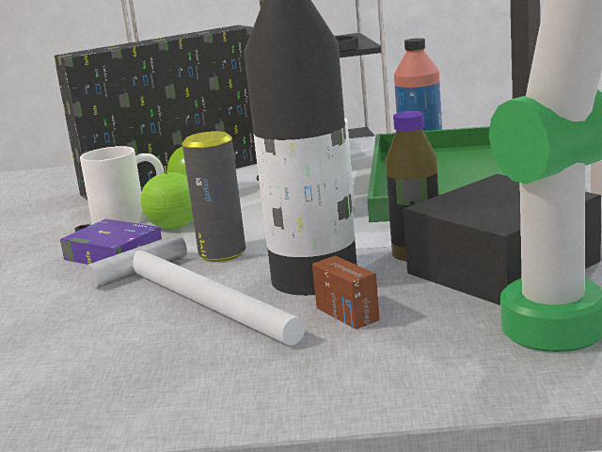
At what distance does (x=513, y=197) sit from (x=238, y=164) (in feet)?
1.803

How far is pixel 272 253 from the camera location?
89.1cm

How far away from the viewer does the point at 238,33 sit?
1290 millimetres

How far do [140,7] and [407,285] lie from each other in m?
3.589

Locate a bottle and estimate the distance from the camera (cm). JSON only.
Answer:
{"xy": [419, 85], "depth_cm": 131.1}

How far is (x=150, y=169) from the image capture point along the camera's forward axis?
1.277 m

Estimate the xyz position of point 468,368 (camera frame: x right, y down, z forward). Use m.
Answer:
(0.132, 0.112, 0.717)

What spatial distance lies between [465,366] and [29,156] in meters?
3.927

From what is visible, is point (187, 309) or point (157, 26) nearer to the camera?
point (187, 309)

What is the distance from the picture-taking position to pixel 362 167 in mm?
1284

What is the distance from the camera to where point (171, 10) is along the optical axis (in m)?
4.226

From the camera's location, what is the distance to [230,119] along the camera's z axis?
4.322 ft

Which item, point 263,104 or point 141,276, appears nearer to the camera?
point 263,104

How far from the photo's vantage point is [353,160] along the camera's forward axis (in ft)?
4.334

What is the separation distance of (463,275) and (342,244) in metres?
0.118

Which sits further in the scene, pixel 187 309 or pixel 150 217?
pixel 150 217

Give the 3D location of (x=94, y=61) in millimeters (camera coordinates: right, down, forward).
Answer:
(-272, -216, 1201)

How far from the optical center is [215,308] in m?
0.851

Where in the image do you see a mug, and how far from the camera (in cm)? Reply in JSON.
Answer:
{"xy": [115, 183], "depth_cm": 111.4}
